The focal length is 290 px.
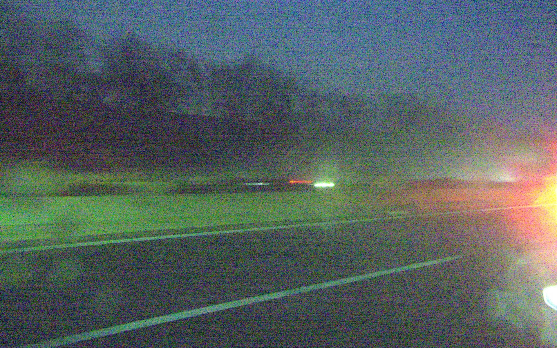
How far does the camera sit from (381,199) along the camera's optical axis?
12164 millimetres

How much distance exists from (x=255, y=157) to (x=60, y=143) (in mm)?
22170

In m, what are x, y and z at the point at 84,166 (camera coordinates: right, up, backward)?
(-20.43, 0.95, -29.76)

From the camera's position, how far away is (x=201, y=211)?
8.38m

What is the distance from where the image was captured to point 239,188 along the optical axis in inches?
363

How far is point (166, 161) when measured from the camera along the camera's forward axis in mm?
35507

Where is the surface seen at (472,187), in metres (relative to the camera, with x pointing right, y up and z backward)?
(10.67, -0.63, -15.92)

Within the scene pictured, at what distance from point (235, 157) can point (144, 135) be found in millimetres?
12683

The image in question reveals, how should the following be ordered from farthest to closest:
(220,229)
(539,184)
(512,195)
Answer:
(539,184), (512,195), (220,229)

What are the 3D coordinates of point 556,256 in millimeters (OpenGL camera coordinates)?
(5380, -1506, -5567)

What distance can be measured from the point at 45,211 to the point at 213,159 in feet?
101

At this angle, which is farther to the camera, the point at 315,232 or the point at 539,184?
the point at 539,184

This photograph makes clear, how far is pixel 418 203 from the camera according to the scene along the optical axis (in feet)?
43.2

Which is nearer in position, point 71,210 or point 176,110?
point 71,210

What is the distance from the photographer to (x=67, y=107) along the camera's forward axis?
40389mm

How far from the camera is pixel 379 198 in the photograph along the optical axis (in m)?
12.0

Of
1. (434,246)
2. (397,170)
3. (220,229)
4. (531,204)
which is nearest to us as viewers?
(434,246)

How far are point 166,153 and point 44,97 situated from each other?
67.5 ft

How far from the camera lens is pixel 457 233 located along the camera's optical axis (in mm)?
7560

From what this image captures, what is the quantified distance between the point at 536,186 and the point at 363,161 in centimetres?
3116

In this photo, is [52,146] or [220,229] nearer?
[220,229]

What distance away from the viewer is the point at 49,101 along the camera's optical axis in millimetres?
39469

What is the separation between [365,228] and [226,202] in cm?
417
